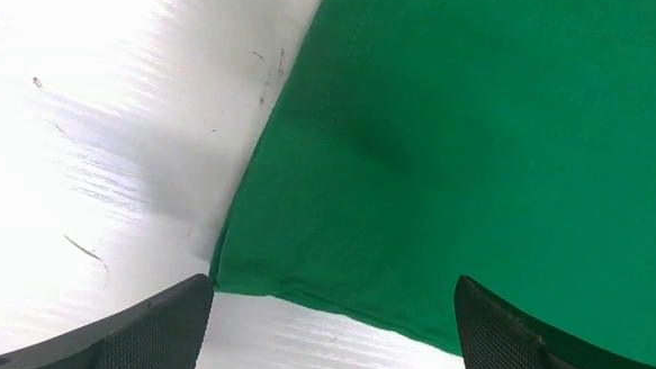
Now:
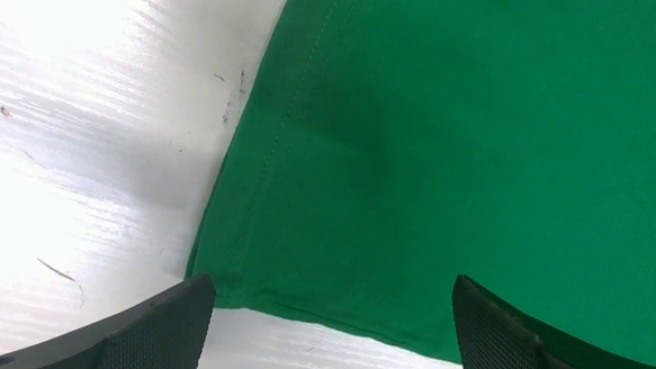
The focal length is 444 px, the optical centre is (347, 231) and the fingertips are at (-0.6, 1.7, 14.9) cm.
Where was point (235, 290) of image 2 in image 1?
[261, 277]
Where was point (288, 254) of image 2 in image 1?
[317, 243]
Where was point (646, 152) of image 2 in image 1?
out of view
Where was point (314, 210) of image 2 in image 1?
[347, 199]
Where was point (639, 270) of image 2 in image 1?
out of view
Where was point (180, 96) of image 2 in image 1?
[216, 73]
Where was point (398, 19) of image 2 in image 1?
[448, 1]
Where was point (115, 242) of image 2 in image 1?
[143, 222]
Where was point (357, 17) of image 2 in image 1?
out of view
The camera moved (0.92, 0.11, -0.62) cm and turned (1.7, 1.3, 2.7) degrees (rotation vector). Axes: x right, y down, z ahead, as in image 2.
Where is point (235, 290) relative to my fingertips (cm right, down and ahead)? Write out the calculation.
Same point in image 1: (261, 277)
Lens distortion: small
Without the rotation = (261, 277) rotated by (-1.7, -1.3, -2.7) degrees = (253, 295)
Shift in x = 253 − 235 = 18 px
Pixels from centre = 253 − 347 = -94 px
Depth = (focal length × move right − pixels from centre × move ahead) ÷ shift = (444 × 0.92 − (-94) × (-0.62)) ÷ 18 = (408.48 − 58.28) ÷ 18 = 350.2 ÷ 18 = 19.5 cm
Right of the camera = (x − centre x) × depth ÷ focal length = (235 − 347) × 19.5 ÷ 444 = -4.9 cm
Down from the camera = (y − centre y) × depth ÷ focal length = (290 − 231) × 19.5 ÷ 444 = 2.6 cm
From the fingertips = (right, down, depth) − fingertips = (-4.9, 2.6, 19.5) − (-0.6, 1.7, 14.9) = (-4.3, 0.9, 4.6) cm
Would closing now pinch that exact spot? no
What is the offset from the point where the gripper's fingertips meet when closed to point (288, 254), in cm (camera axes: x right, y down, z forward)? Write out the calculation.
Same point in image 1: (317, 243)
Lens distortion: small
Without the rotation = (317, 243) rotated by (-1.7, -1.3, -2.7) degrees = (308, 258)
Shift in x = 308 − 288 = 20 px
Pixels from centre = 308 − 347 = -39 px
Depth = (focal length × move right − pixels from centre × move ahead) ÷ shift = (444 × 0.92 − (-39) × (-0.62)) ÷ 20 = (408.48 − 24.18) ÷ 20 = 384.3 ÷ 20 = 19.2 cm
Right of the camera = (x − centre x) × depth ÷ focal length = (288 − 347) × 19.2 ÷ 444 = -2.6 cm
Down from the camera = (y − centre y) × depth ÷ focal length = (254 − 231) × 19.2 ÷ 444 = 1.0 cm
From the fingertips = (right, down, depth) − fingertips = (-2.6, 1.0, 19.2) − (-0.6, 1.7, 14.9) = (-2.0, -0.7, 4.3) cm
Would closing now pinch that exact spot? no
